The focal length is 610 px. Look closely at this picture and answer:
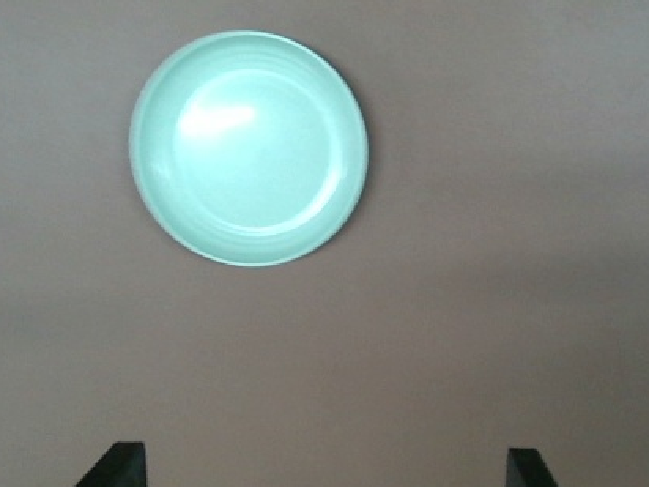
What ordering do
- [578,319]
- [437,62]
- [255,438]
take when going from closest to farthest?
1. [437,62]
2. [578,319]
3. [255,438]

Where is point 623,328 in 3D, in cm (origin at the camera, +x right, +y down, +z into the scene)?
(28.9, 8.2, 57.0)

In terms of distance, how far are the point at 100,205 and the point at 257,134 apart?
159 millimetres

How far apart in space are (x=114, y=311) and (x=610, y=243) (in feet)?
1.546

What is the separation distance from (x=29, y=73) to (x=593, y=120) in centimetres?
50.2

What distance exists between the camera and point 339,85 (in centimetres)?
51.5

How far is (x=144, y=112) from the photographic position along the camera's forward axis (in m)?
0.529

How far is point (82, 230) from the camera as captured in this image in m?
0.574

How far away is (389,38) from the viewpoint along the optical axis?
1.741ft

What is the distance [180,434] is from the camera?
1.997 ft

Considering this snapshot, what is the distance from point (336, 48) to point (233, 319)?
0.870 ft

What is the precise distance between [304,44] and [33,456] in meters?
0.476

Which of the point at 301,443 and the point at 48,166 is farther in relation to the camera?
the point at 301,443

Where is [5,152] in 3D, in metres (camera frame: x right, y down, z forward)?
(-0.284, -0.082, 0.563)

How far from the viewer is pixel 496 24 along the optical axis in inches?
20.63

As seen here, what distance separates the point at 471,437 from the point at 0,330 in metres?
0.465

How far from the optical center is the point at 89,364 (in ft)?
1.965

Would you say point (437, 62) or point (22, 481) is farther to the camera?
point (22, 481)

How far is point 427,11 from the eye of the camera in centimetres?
52.5

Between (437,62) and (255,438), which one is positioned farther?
(255,438)

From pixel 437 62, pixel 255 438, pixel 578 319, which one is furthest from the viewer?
pixel 255 438

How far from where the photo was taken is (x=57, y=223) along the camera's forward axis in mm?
574

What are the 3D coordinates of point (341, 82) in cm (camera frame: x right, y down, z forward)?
(1.5, -13.5, 51.2)
